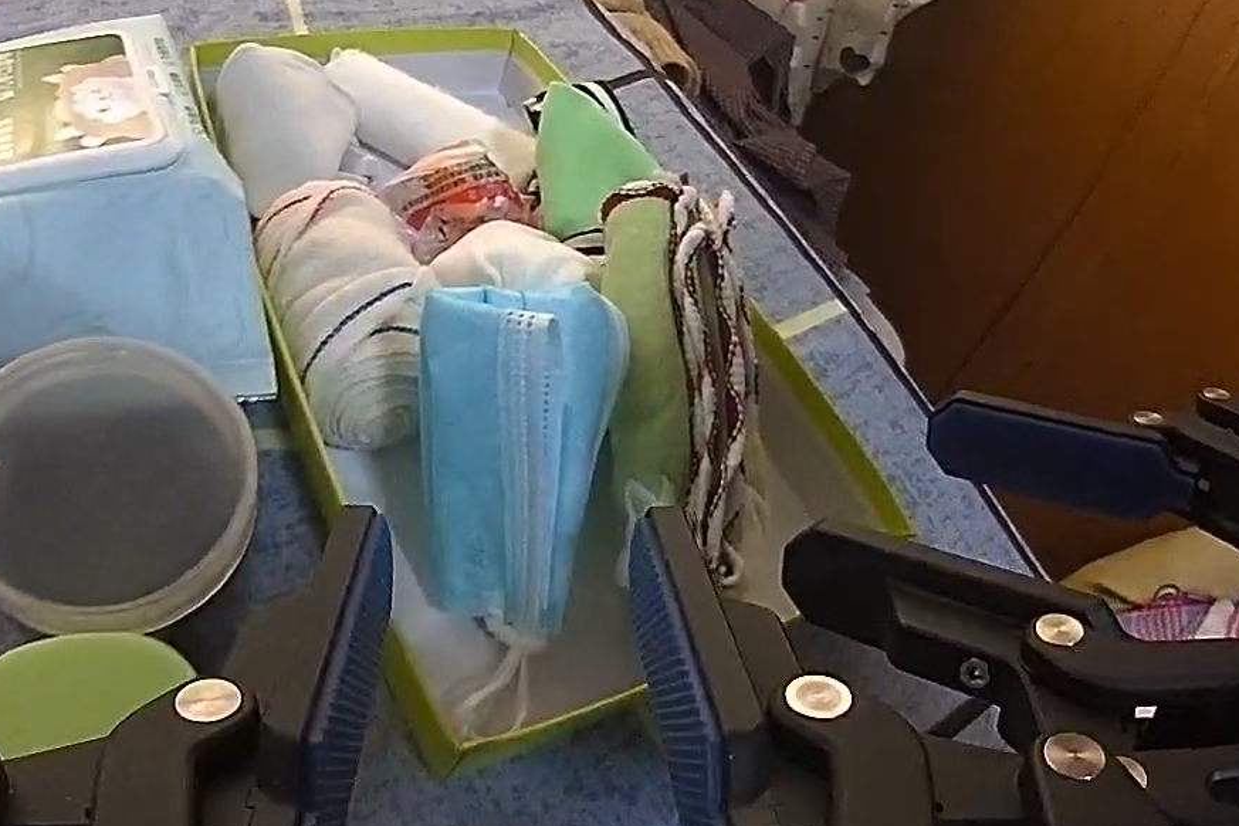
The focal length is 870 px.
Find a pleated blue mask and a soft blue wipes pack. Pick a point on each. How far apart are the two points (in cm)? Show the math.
Pleated blue mask: pixel (517, 437), depth: about 19.3 cm
Soft blue wipes pack: pixel (84, 210), depth: about 20.1 cm
Difference in the image plane: about 12.1 cm
Depth difference = 20.1 - 19.3 = 0.8 cm
Distance = sqrt(difference in the image plane^2 + depth difference^2) = sqrt(12.1^2 + 0.8^2) = 12.1 cm
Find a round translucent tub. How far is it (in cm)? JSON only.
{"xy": [98, 494], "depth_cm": 16.3}
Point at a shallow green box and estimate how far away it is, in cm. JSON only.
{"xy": [836, 459], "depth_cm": 25.9}
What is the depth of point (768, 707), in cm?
7.7
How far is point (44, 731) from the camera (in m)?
0.12
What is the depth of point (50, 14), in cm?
37.1
